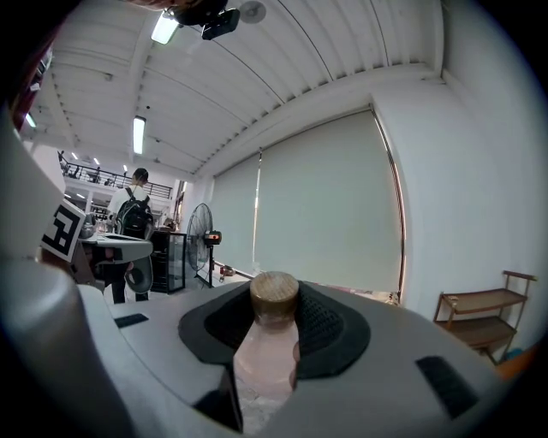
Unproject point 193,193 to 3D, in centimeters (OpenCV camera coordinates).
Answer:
(-253.1, -72.3, 355.0)

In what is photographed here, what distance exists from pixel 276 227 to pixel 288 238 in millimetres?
235

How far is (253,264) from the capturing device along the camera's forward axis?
1.848 meters

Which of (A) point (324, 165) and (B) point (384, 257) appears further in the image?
(A) point (324, 165)

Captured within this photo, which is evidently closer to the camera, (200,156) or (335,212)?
(335,212)

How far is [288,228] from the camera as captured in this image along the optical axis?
1566 mm

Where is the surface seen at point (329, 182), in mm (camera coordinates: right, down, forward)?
(582, -380, 1330)

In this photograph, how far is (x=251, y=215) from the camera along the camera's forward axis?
79.75 inches

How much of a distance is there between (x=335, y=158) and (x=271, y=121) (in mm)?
1123

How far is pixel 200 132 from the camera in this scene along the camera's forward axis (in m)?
2.006

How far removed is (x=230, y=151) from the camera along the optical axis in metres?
2.327

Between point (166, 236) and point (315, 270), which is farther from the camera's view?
point (166, 236)

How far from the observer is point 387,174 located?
0.971 m

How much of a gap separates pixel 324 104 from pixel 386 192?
1.282m

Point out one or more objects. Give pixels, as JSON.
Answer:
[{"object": "container", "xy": [266, 342]}]

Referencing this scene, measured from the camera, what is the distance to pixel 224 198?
8.745 ft

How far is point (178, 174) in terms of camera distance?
10.667 feet

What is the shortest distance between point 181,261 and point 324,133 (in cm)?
307.4
